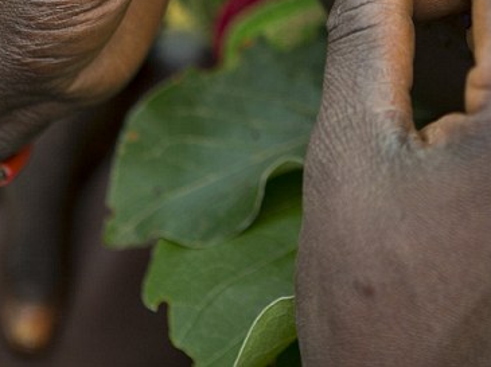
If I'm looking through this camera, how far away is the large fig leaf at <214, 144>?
~572 mm
